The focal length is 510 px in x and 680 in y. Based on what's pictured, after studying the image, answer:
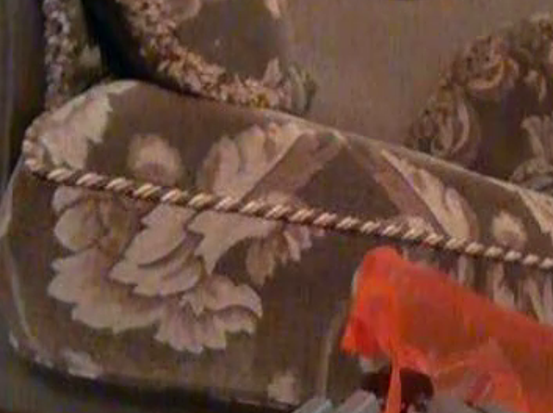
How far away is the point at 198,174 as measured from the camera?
20.15 inches

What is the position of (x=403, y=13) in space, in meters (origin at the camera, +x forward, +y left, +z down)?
(1.401, -0.359, -0.410)

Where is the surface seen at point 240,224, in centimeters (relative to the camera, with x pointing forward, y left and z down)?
(50.8, 3.2, 1.3)

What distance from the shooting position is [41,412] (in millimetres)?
614

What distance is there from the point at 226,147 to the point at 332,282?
14.7 centimetres

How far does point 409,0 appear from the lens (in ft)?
4.656

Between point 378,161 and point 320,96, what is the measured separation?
0.749m

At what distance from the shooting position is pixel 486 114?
1.137m

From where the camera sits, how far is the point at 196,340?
0.509m

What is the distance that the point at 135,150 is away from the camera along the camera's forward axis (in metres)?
0.511

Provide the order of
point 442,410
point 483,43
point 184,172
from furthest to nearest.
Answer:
point 483,43, point 184,172, point 442,410

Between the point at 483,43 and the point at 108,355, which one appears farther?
the point at 483,43

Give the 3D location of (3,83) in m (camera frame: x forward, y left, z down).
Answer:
(0.545, 0.256, -0.088)

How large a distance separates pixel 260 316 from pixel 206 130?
0.495 ft

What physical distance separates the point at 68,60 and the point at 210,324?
273mm

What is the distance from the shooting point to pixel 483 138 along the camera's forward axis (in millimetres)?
1127

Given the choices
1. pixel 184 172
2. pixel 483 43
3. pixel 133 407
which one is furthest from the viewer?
pixel 483 43

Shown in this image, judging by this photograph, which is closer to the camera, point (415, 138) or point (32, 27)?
point (32, 27)

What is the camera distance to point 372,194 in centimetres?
53.8

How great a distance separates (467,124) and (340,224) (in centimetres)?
74.6

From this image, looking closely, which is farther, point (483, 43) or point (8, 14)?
point (483, 43)

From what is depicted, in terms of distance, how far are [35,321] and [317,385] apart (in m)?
0.265

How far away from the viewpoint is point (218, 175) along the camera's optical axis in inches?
20.24
